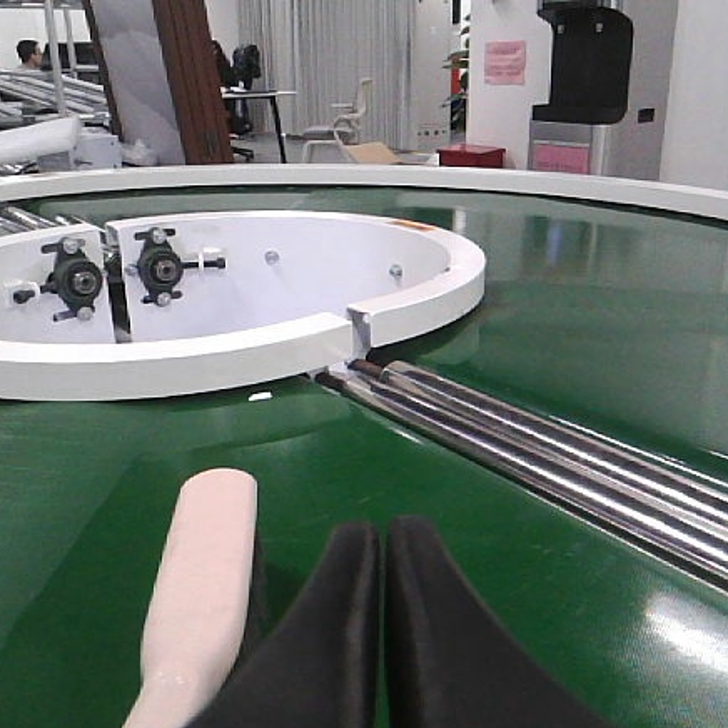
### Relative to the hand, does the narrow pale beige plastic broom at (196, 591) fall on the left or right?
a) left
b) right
a

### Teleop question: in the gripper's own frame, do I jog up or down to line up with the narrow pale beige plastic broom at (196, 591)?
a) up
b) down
b

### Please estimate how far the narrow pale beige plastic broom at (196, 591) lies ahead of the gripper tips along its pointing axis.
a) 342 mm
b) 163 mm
b

